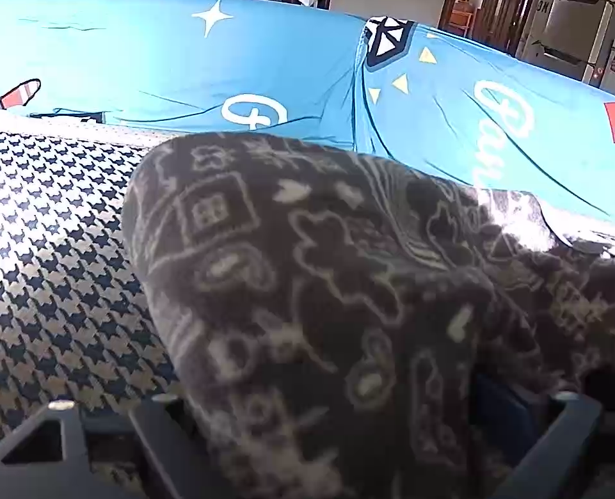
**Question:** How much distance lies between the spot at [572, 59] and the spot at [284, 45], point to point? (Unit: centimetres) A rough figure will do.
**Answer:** 228 cm

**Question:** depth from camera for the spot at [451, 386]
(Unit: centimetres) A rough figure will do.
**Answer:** 12 cm

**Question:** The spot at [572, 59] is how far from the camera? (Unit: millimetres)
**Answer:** 2110 mm

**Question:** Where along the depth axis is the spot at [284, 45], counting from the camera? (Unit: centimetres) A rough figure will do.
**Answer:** 51 cm

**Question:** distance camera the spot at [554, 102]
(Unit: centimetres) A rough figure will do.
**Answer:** 51 cm

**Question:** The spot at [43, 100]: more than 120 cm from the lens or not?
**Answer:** nope

